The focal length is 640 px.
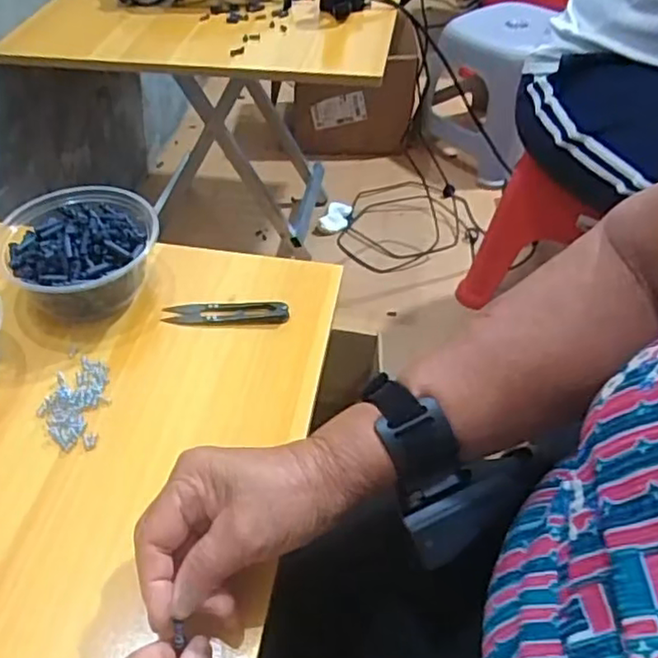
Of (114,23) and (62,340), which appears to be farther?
(114,23)

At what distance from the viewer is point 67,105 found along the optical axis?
1053mm

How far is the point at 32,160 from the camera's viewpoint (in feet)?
3.203

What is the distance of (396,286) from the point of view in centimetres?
126.8

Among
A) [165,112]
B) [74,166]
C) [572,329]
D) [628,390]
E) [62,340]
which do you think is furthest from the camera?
[165,112]

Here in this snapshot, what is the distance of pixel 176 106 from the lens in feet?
4.572

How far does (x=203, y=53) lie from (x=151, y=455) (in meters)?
0.607

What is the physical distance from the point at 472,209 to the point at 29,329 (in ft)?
3.570

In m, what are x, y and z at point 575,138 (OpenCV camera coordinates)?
(0.293, -0.235, 0.839)

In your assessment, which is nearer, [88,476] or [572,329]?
[572,329]

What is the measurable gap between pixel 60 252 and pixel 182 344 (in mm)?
119

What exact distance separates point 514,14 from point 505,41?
7.4cm

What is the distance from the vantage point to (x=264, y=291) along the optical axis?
53.4 cm

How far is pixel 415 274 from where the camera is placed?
4.247 ft

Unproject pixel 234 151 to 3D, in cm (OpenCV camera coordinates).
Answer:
(-17.6, -32.4, 114.1)

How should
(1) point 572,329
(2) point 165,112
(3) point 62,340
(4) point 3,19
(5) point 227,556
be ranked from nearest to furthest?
(5) point 227,556 < (1) point 572,329 < (3) point 62,340 < (4) point 3,19 < (2) point 165,112

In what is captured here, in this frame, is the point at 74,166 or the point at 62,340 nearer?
the point at 62,340

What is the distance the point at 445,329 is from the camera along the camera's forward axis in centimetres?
119.9

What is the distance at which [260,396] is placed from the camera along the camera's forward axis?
470mm

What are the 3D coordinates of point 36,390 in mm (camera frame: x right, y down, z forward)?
(-219, 46, 449)

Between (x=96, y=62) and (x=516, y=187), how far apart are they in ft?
2.159

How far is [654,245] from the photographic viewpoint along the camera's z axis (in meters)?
0.339

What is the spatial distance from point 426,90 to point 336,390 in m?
0.946
